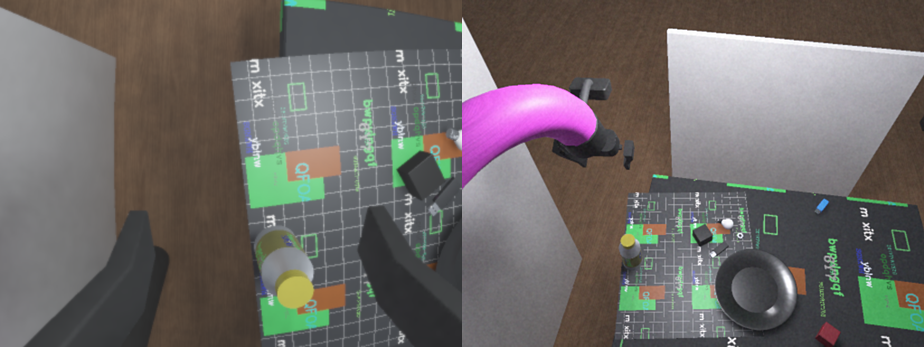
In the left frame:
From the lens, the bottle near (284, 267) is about 30.7 cm away.
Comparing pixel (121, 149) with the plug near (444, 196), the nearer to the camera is the plug near (444, 196).
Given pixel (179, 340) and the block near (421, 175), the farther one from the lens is pixel (179, 340).
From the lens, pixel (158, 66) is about 100.5 cm away.
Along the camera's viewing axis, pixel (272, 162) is 37.8 cm out.
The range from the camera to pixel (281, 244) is 33.7 cm.
